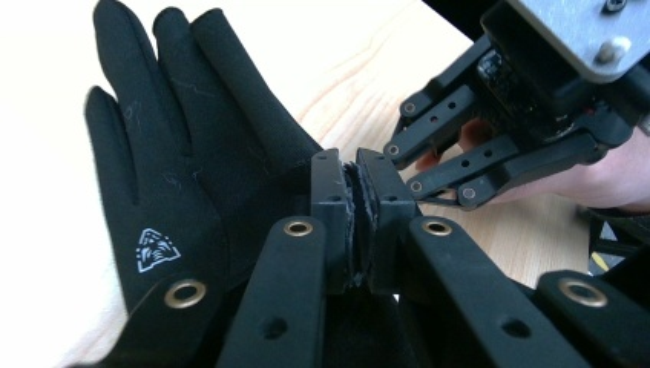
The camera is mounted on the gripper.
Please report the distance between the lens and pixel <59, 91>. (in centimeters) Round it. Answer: 16
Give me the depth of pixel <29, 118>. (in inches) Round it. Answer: 6
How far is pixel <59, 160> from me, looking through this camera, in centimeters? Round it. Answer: 15
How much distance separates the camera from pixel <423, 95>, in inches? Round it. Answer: 6
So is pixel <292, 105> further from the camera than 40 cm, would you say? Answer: No
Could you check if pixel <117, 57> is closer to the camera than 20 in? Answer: Yes
